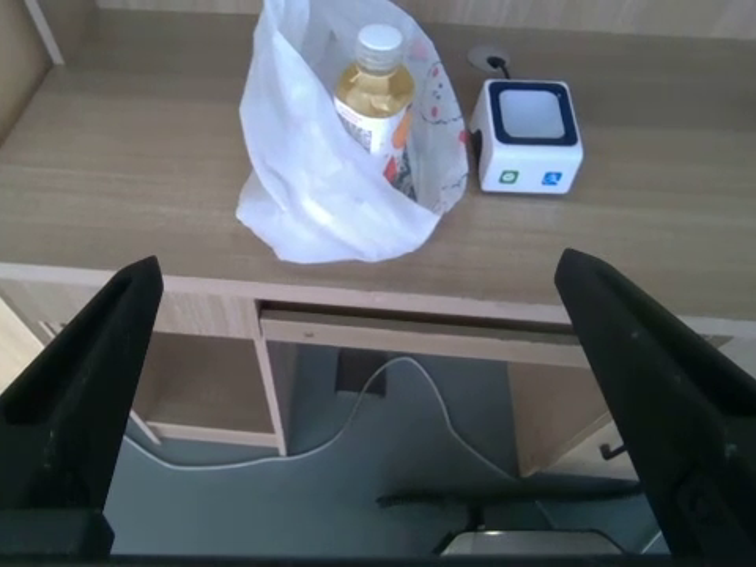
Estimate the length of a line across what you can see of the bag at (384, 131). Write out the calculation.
Real span ~ 22.3 cm
Endpoints: (243, 131), (465, 131)
Apparent span = 465 - 243 = 222 px
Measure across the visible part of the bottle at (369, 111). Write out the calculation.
Real span ~ 6.0 cm
Endpoints: (337, 111), (408, 111)
Apparent span = 408 - 337 = 71 px
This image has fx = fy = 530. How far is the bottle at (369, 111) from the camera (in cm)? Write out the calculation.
Distance = focal length * real span / apparent span = 530 * 6.0 / 71 = 44.8 cm
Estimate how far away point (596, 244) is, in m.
0.511
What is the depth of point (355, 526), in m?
1.015
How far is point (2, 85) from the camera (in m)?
0.615
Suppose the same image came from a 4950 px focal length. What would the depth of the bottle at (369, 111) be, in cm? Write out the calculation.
Distance = focal length * real span / apparent span = 4950 * 6.0 / 71 = 418.3 cm
